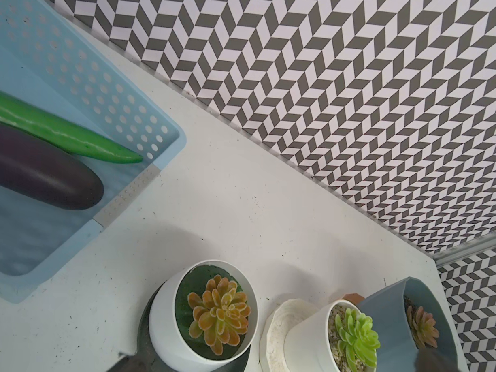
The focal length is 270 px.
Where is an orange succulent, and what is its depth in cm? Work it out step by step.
Pixel: (219, 311)
Opposite edges: (190, 335), (246, 296)
Apparent size = √((246 - 190)² + (335 - 296)²) = 68 px
True size ≈ 6.3 cm
Distance from the camera = focal length · true size / apparent size = 270 · 6.3 / 68 = 25.0 cm
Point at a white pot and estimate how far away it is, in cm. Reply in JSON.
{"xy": [311, 363], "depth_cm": 32.6}
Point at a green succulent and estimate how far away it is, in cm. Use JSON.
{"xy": [357, 345], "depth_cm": 32.0}
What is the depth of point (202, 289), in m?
0.285
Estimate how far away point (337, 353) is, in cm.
32.0
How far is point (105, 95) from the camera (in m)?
0.324
